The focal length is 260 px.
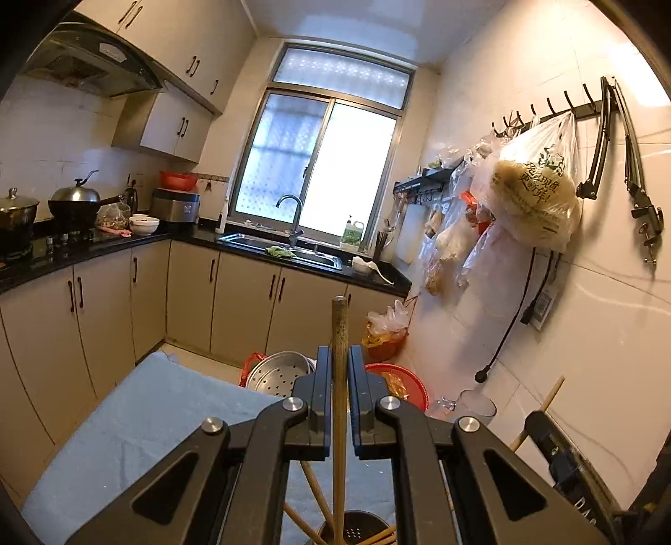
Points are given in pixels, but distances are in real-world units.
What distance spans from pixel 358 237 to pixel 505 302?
143.6cm

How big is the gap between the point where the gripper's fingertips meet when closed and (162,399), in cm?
41.0

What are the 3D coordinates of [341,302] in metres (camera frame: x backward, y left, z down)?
(-0.113, -0.003, 0.006)

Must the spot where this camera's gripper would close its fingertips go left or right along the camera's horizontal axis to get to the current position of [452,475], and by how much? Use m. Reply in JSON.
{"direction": "right", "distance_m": 0.036}

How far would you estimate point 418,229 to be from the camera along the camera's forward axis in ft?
4.616

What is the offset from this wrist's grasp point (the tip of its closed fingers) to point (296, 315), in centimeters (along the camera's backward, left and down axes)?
(-130.3, 21.9, 11.7)

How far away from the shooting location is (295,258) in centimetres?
143.5

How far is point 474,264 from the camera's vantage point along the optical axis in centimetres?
58.2

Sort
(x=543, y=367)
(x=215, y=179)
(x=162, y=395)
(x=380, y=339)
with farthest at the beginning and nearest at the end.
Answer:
(x=215, y=179), (x=380, y=339), (x=543, y=367), (x=162, y=395)

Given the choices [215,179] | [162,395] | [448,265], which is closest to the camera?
[162,395]

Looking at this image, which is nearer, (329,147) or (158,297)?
(158,297)

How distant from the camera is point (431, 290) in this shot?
1019 mm

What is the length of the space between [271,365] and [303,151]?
5.462 ft

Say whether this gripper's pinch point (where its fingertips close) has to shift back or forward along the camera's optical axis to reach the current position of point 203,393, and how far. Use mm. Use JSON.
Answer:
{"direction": "forward", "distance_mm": 279}

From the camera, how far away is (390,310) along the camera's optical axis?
119.9 centimetres

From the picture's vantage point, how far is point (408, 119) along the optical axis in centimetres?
165.5

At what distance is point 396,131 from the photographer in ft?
5.586

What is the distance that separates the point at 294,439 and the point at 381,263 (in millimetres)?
1793

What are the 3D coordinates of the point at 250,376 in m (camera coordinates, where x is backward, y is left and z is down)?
(-0.803, 0.285, 0.298)

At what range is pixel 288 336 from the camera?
1472mm

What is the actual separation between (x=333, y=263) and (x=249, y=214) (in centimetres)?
88.9

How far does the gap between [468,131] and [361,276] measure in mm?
1005

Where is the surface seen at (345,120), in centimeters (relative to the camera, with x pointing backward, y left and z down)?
(-173.5, -8.4, -132.7)

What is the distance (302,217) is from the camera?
1.940 metres

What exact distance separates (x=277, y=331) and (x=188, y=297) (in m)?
0.599

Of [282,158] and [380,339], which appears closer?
[380,339]

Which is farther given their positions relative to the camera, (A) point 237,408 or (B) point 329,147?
(B) point 329,147
